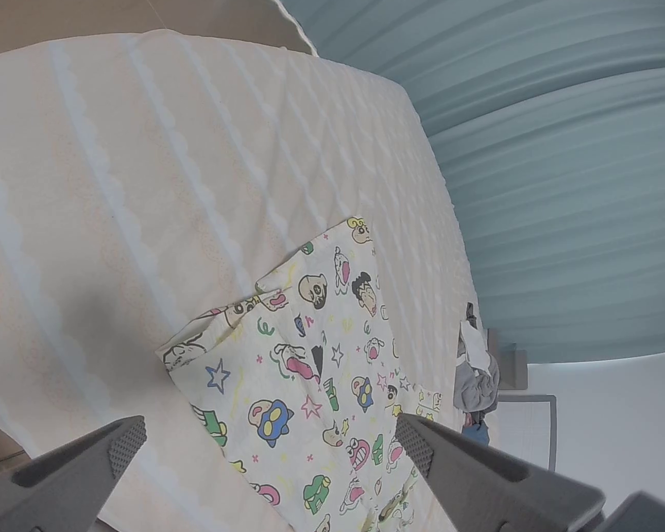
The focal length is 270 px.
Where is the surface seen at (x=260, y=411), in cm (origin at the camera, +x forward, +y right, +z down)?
(20.9, -5.9, 12.9)

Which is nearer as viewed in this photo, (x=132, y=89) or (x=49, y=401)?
(x=49, y=401)

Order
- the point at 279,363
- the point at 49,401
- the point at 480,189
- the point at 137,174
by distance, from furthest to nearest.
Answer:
the point at 480,189 → the point at 279,363 → the point at 137,174 → the point at 49,401

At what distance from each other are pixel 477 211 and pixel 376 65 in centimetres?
99.2

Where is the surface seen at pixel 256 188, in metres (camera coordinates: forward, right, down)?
(0.274, -0.078, -0.084)

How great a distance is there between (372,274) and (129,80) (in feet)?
1.24

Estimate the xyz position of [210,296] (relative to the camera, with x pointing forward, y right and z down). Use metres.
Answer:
(0.201, -0.098, 0.025)

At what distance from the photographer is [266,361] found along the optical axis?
219mm

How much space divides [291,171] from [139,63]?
21.2cm

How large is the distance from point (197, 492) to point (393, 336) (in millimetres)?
389

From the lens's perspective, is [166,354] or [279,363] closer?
[166,354]

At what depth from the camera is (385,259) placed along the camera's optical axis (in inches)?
19.50

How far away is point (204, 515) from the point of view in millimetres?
149

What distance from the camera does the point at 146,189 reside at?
6.76 inches

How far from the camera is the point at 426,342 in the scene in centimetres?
60.7

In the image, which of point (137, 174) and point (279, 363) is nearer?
point (137, 174)

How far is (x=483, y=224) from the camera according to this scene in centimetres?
151.2

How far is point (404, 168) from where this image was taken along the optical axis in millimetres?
724

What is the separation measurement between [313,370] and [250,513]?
0.511ft

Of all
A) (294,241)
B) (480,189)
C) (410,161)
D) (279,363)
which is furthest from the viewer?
(480,189)

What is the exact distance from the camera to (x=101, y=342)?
0.406 ft

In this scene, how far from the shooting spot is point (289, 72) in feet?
1.30

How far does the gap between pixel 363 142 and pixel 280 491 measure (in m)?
0.60
